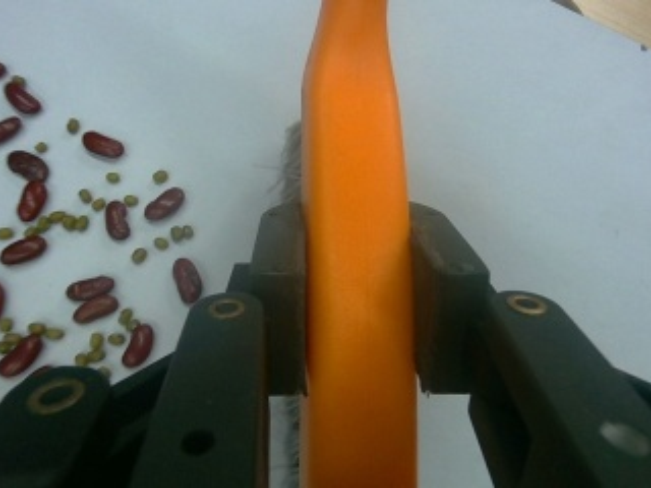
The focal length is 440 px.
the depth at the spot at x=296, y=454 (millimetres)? That's 142 mm.
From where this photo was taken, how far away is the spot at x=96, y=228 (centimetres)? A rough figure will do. It's about 16 cm away.
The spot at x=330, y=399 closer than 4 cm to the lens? nope
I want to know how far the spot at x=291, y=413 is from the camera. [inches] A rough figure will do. Its depth is about 6 in.
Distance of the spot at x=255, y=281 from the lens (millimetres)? The spot at x=255, y=281 sits about 76 mm away.
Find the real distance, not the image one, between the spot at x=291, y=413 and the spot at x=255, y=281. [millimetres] I get 87 mm.
